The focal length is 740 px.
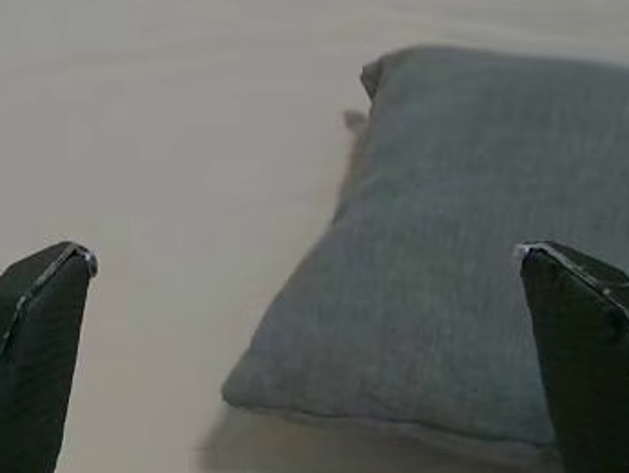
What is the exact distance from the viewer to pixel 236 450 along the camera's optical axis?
0.328 meters

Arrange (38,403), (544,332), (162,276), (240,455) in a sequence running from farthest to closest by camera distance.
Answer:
(162,276)
(240,455)
(544,332)
(38,403)

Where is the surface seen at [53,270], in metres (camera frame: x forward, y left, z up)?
(0.095, 0.034, -0.005)

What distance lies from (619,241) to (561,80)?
12.0cm

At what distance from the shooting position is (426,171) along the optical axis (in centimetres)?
34.0

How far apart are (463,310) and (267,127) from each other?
0.273 meters

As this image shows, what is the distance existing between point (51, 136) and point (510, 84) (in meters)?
0.308

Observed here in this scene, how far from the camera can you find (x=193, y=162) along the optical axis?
1.583ft

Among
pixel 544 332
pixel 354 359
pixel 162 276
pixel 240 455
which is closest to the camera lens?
pixel 544 332

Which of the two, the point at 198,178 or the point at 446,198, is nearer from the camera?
the point at 446,198

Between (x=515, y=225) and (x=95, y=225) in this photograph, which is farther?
(x=95, y=225)

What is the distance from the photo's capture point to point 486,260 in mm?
293

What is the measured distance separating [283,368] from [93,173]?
254 millimetres

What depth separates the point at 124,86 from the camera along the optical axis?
0.555 m

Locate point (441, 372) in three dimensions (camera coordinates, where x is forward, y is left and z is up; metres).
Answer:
(0.269, -0.044, -0.047)

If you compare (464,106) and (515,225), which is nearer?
(515,225)

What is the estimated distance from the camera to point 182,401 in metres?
0.343

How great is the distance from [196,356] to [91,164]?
0.183m

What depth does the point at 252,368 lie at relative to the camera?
10.95 inches

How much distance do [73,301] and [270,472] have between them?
23.9 centimetres

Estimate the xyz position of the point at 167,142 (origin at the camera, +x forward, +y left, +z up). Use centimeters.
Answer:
(49.8, 10.1, 6.5)

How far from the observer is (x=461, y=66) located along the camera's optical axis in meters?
0.418

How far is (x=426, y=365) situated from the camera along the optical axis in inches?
10.60
